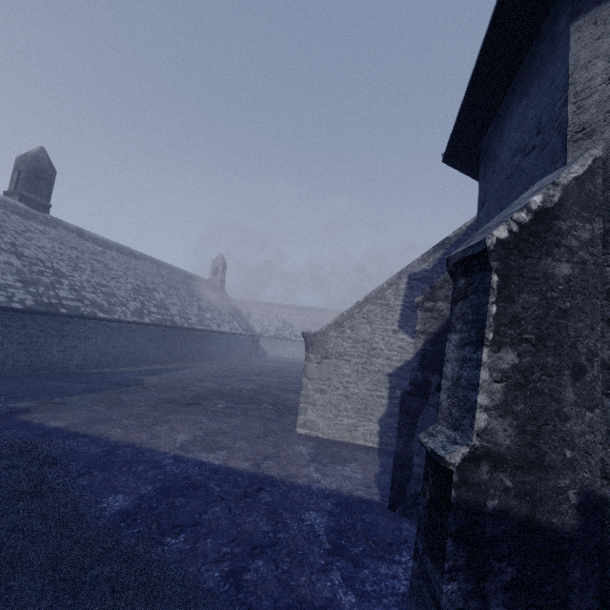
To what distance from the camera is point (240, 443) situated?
838 centimetres

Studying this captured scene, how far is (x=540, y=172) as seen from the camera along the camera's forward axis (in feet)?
11.8

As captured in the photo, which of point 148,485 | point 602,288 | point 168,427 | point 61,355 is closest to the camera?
point 602,288

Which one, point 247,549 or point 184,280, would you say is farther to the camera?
point 184,280

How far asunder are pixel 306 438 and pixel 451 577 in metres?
7.48

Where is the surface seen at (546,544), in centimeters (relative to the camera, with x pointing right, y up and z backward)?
(193, -191, -243)

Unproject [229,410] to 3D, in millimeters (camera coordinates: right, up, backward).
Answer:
(-2921, -4060, -11758)

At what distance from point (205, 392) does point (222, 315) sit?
20089 millimetres

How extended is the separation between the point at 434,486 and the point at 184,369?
21081 mm

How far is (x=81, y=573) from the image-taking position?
310cm

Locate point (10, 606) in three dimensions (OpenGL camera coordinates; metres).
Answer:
(-2.65, -2.71, -2.74)

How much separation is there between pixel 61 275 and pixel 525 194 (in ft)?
67.9

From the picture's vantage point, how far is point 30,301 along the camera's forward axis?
13727mm

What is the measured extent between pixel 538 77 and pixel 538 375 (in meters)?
3.84

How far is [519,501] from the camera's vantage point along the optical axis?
2.46 metres

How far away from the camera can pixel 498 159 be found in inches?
201

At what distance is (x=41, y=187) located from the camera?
19.7 m

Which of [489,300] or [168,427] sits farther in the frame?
[168,427]

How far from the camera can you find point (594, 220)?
2.77 meters

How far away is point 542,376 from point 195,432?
8.71 meters

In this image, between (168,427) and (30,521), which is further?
(168,427)

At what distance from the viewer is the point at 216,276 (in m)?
40.9

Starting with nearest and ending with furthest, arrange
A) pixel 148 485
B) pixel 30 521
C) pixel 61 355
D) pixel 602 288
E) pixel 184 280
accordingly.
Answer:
pixel 602 288
pixel 30 521
pixel 148 485
pixel 61 355
pixel 184 280
